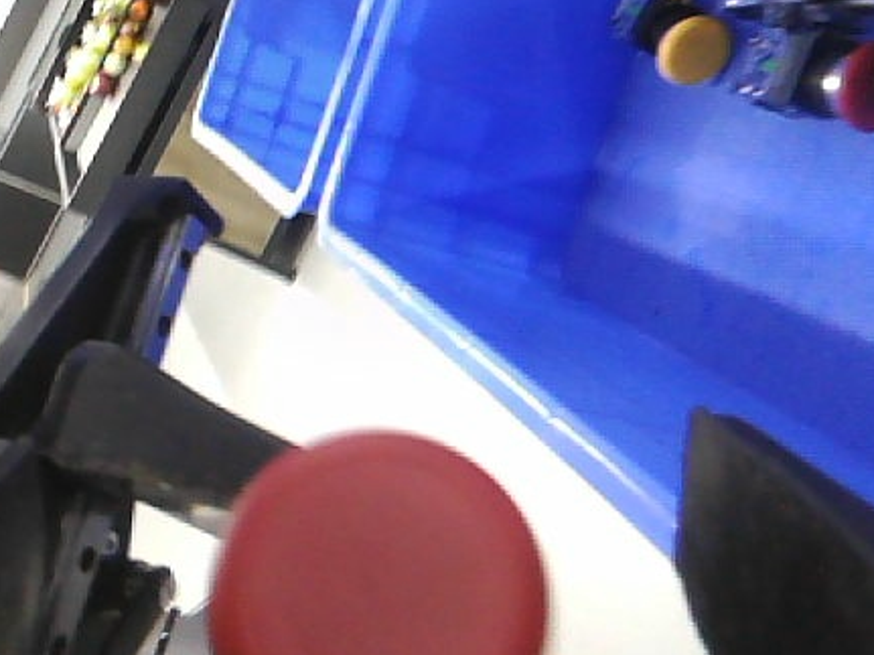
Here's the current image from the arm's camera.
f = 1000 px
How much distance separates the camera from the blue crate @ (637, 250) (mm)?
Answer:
562 mm
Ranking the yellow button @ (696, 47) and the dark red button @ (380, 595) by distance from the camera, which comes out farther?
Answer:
The yellow button
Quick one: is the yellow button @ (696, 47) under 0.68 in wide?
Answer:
No
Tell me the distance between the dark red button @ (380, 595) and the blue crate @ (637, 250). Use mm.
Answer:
486 mm
